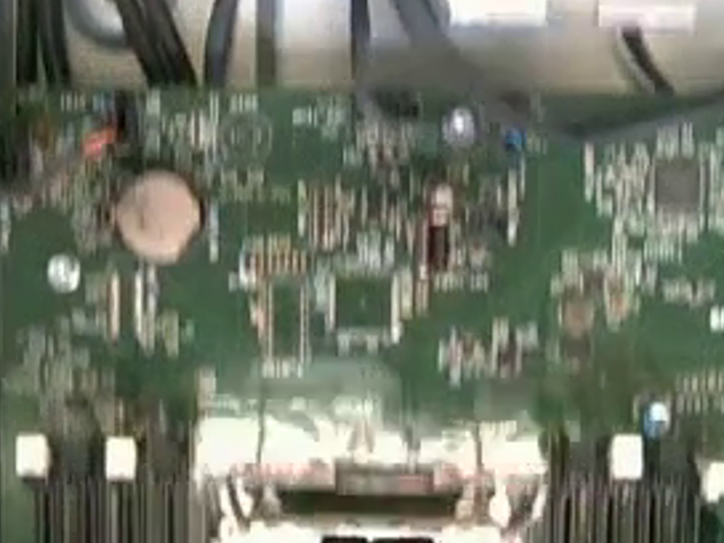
Prompt: What's the camera's distance to the spot at pixel x=1, y=107? Reply in plain English.
Response: Somewhere near 24.9 centimetres.

Prompt: Compute the depth of the spot at pixel x=661, y=456 in camera coordinates. Reply in plain English.
Response: About 25.9 centimetres from the camera.

Prompt: How far into the scene is the spot at pixel x=182, y=331, counting from the camera? Reply in plain English.
Response: The spot at pixel x=182, y=331 sits about 25.9 centimetres away.

Prompt: Not the pixel distance, the real one: how far is the spot at pixel x=1, y=107 from the spot at pixel x=264, y=469? Reply in plain English.
Response: Around 10.9 centimetres.

